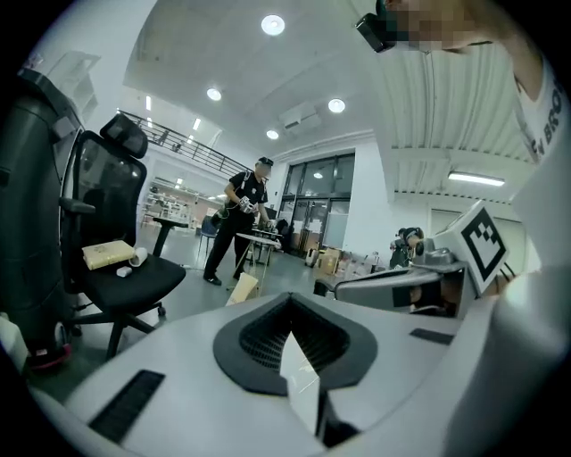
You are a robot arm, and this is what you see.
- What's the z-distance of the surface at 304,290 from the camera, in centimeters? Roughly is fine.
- 199 centimeters.
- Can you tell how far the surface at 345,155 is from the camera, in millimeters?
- 4647 millimeters.
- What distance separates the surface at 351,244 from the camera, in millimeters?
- 3682 millimeters.
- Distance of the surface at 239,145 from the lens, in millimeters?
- 5538 millimeters.
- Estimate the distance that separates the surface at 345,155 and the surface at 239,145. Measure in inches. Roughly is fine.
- 185 inches.
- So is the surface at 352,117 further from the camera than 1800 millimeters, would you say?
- Yep.
